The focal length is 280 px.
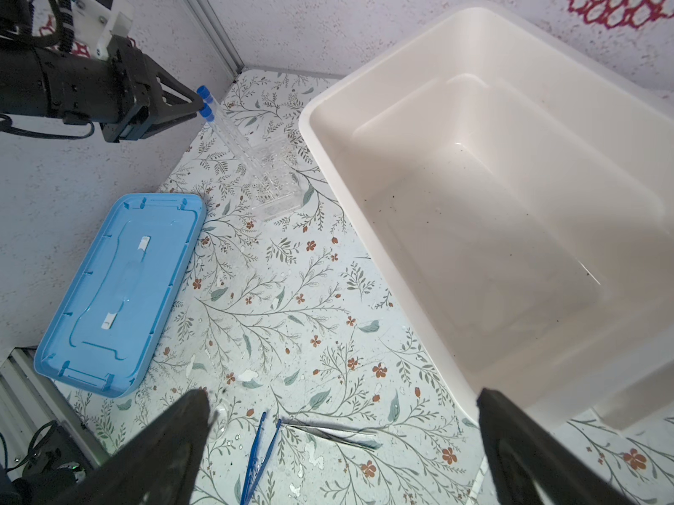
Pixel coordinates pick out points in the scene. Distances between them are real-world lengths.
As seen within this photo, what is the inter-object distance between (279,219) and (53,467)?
0.47m

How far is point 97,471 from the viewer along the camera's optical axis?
0.211 feet

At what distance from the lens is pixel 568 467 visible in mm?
62

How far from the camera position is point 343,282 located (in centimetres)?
40.7

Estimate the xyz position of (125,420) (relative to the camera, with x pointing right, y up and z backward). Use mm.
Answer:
(-313, -232, -432)

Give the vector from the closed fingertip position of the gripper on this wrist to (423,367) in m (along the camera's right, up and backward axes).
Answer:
(0.102, -0.080, -0.240)

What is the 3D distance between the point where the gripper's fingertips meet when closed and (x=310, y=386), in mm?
297

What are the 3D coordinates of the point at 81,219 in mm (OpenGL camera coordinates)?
(-513, 64, -580)

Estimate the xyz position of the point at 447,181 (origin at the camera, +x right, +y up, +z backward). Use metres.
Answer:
(0.163, 0.099, -0.411)

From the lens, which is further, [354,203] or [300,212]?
[300,212]

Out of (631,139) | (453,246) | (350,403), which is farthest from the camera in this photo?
(453,246)

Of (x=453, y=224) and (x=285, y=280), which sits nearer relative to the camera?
(x=453, y=224)

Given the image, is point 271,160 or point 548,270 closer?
point 548,270

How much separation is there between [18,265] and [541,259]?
0.85 meters

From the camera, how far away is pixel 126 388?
44.5 centimetres

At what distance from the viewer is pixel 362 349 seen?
36.5cm

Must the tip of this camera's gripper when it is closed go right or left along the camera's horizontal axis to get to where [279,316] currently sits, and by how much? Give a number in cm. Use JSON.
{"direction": "left", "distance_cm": 8.6}

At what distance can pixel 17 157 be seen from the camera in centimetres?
48.2

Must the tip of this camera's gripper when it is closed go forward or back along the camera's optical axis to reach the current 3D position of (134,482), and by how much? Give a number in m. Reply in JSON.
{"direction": "back", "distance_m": 0.030}

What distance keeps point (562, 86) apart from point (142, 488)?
0.36m

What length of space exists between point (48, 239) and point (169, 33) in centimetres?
45.8

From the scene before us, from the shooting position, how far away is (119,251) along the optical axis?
564 mm

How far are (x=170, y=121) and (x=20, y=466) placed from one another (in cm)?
54.2

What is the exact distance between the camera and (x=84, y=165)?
0.56 m

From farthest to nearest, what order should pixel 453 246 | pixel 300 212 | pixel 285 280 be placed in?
1. pixel 300 212
2. pixel 285 280
3. pixel 453 246

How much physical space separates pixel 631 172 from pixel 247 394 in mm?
467

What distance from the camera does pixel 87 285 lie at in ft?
1.81
